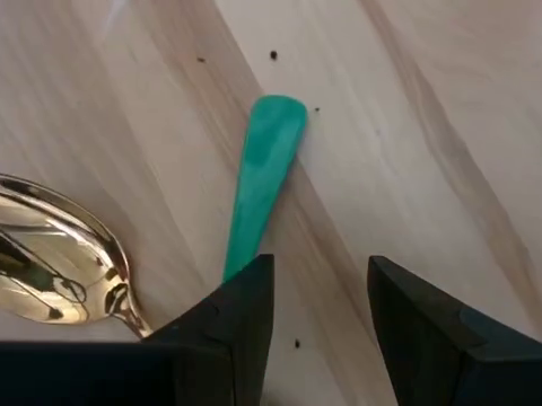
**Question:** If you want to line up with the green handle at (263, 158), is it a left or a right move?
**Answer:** Left, judging by the image.

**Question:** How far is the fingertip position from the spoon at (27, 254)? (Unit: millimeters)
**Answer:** approx 88mm

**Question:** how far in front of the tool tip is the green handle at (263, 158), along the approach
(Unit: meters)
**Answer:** 0.014m.

